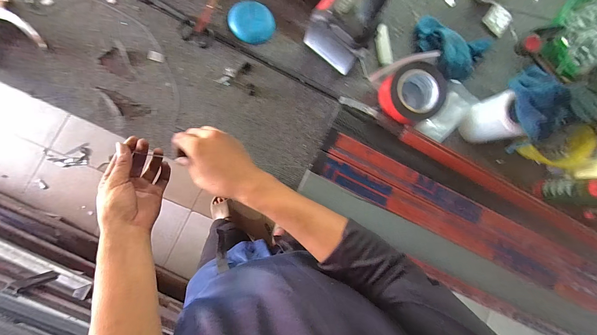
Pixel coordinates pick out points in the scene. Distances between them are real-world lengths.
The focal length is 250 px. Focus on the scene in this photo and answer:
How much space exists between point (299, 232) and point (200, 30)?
0.43 m

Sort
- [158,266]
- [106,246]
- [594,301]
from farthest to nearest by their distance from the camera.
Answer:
1. [158,266]
2. [594,301]
3. [106,246]

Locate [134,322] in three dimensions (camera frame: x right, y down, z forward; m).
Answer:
(-0.218, 0.207, 0.334)

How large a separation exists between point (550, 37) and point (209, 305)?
0.78 metres

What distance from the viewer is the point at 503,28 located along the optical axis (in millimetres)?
575

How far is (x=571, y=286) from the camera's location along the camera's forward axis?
564 mm

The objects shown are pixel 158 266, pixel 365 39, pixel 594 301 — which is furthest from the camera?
pixel 158 266

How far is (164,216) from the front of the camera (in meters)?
1.38

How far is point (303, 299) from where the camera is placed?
11.34 inches

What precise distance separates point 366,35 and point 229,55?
0.868 ft

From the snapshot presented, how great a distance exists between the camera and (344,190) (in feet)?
1.67

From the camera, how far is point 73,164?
54.44 inches

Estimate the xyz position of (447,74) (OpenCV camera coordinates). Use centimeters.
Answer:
(31.1, -19.4, 52.1)

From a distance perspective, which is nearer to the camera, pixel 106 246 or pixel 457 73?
pixel 106 246

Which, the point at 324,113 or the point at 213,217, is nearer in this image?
the point at 324,113

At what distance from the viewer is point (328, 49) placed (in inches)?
18.98

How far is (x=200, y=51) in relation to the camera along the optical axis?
1.617ft

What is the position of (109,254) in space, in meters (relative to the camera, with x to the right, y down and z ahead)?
(-0.256, 0.118, 0.340)

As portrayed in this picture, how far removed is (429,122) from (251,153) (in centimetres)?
39.0

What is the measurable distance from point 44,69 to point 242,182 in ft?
1.46

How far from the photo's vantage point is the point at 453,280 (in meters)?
0.53

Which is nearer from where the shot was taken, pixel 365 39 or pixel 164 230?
pixel 365 39

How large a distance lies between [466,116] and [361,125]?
0.772ft
